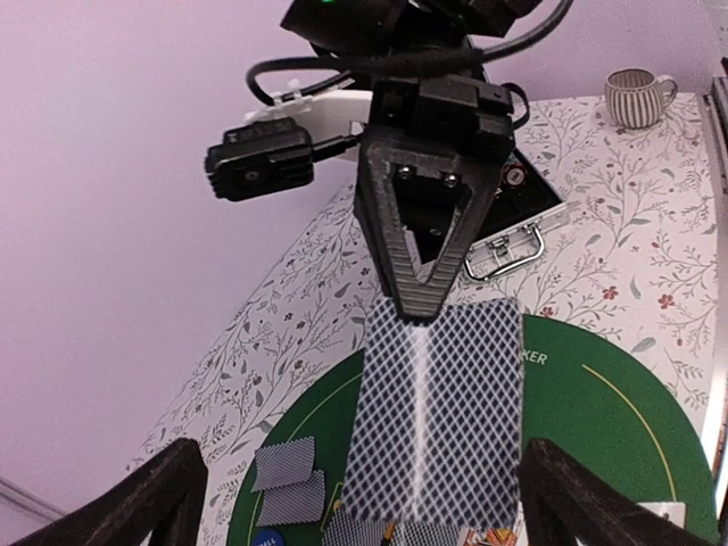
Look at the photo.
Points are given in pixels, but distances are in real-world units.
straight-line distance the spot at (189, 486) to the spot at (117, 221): 57.0 centimeters
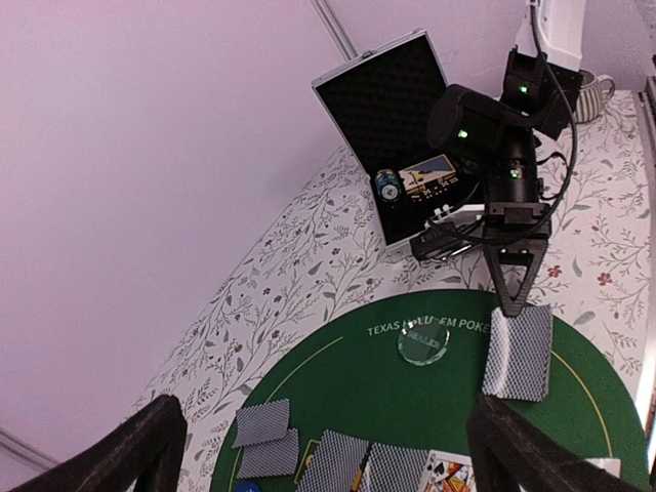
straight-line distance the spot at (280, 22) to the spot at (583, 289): 82.3 centimeters
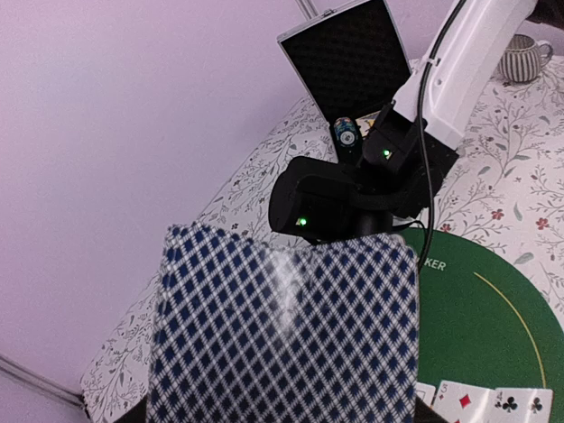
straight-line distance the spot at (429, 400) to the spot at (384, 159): 23.9 centimeters
